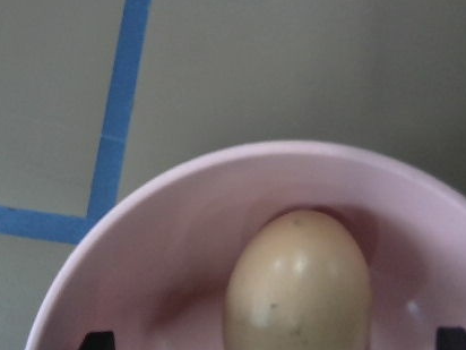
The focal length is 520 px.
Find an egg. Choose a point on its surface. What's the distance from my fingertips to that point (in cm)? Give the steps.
Where the fingertips would meet: at (270, 341), depth ≈ 16.0 cm
Egg: at (296, 310), depth ≈ 14.4 cm
Forward = object depth - fingertip depth = 14.4 - 16.0 = -1.6 cm
Right of the fingertips ≈ 0.6 cm
Down from the fingertips ≈ -1.5 cm
Total distance = √(forward² + right² + down²) = √((-1.6)² + 0.6² + (-1.5)²) = 2.3 cm
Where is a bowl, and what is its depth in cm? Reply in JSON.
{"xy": [145, 279], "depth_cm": 16.2}
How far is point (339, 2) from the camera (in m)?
0.195
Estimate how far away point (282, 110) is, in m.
0.190
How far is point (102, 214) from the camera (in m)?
0.190
